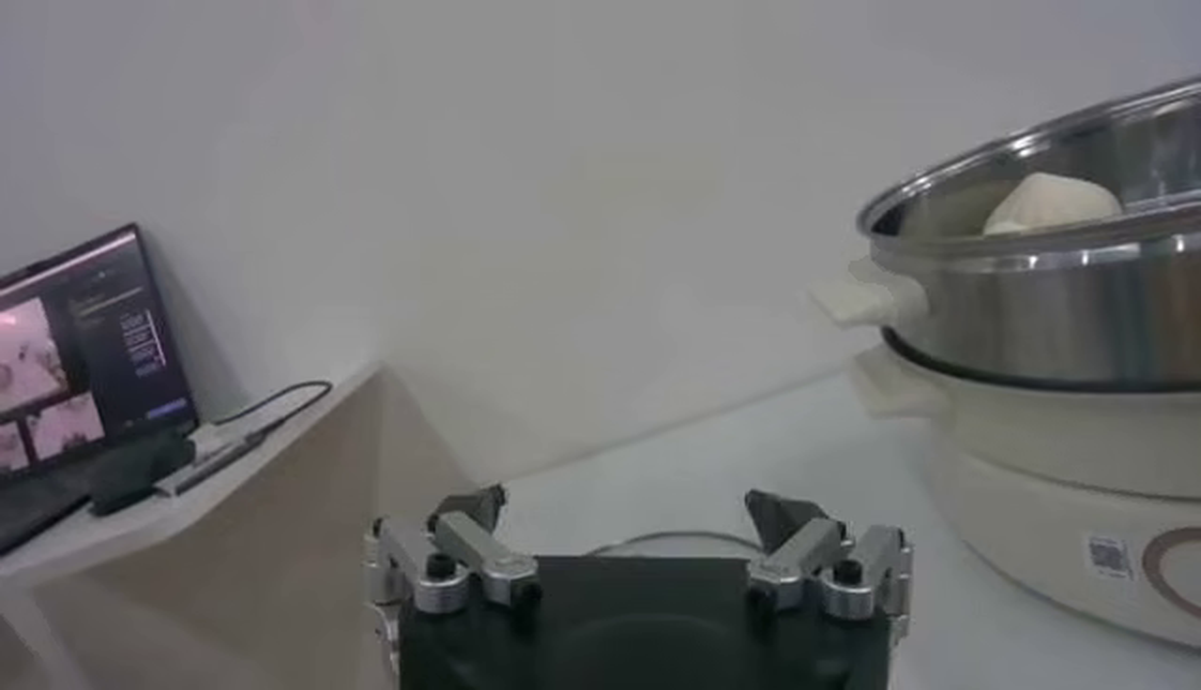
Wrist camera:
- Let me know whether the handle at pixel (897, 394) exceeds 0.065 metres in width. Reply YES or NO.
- NO
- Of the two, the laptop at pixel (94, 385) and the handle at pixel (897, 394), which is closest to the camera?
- The handle.
